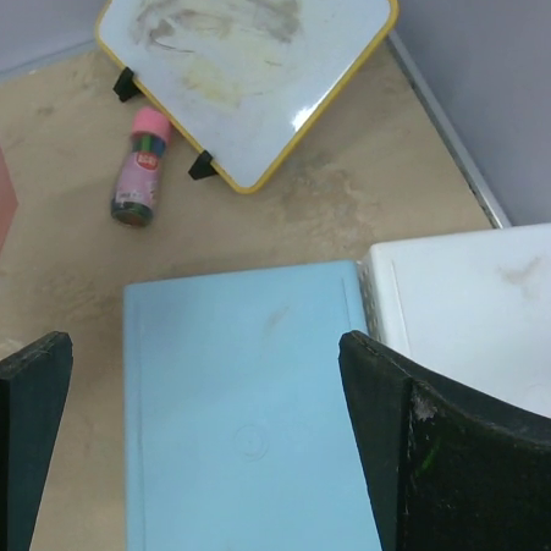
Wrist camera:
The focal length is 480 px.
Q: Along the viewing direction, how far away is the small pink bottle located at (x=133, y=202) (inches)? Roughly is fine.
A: About 18 inches
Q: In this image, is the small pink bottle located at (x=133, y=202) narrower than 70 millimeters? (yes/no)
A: Yes
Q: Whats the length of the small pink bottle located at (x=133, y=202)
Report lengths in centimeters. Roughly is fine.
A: About 13 centimeters
